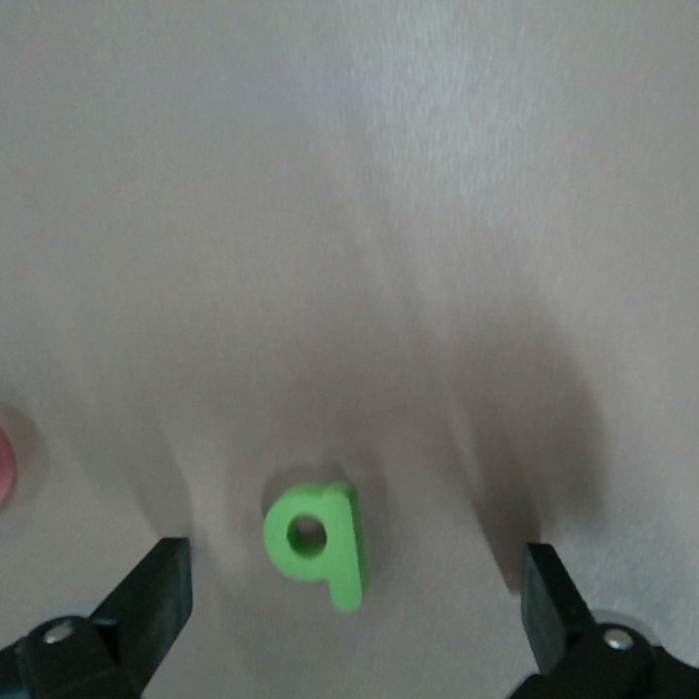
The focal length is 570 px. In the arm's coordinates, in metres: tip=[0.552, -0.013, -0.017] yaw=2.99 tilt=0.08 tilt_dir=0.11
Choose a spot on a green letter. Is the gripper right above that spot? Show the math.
Green letter: pixel (335, 561)
Where the gripper would land: (358, 569)
Error right in the picture ≈ -0.003 m
Error up in the picture ≈ 0.012 m
Picture right, in the arm's axes = (cos(yaw), sin(yaw)) = (cos(2.99), sin(2.99)) = (-0.989, 0.151)
Picture up, in the arm's axes = (-sin(yaw), cos(yaw)) = (-0.151, -0.989)
Move = error right * picture right + error up * picture up = -0.003 * (-0.989, 0.151) + 0.012 * (-0.151, -0.989) = (0.001, -0.012) m
New position = tip + move = (0.552, -0.013) + (0.001, -0.012) = (0.553, -0.025) m
Length of the move = sqrt(0.001^2 + (-0.012)^2) = 0.012 m
Lined up (within 0.02 m)? 0.012 < 0.02, so yes
